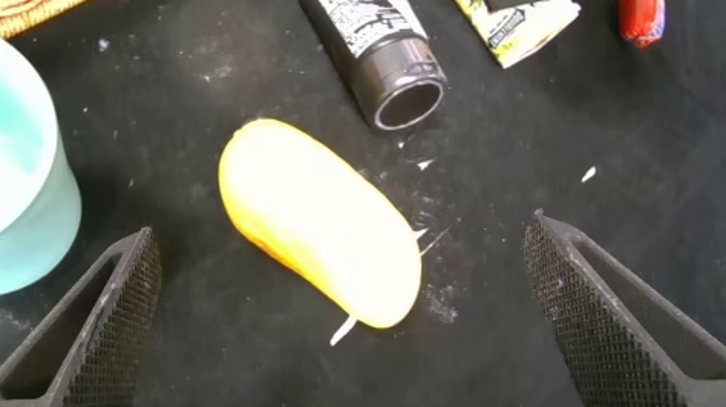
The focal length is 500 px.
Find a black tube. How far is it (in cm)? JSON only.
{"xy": [360, 13], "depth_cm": 27.7}
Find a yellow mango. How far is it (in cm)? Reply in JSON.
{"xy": [305, 208], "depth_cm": 22.6}
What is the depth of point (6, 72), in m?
0.164
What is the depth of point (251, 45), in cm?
29.0
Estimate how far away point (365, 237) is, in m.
0.232
